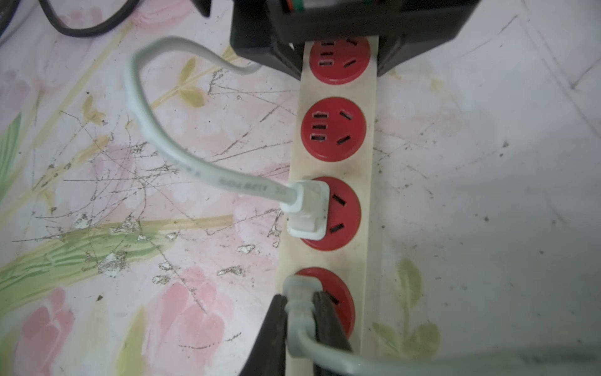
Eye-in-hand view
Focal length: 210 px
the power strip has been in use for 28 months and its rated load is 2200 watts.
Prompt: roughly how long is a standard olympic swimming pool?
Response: 50 metres

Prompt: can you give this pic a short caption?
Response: power strip on a worn floral surface

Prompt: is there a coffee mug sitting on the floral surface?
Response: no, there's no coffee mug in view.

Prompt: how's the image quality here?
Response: it's a bit soft and hazy, with dim, darkened corners.

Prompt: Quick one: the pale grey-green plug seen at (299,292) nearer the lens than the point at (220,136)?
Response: yes

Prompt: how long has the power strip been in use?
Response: 28 months

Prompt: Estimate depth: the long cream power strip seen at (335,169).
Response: 121 mm

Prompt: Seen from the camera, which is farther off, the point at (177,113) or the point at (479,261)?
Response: the point at (177,113)

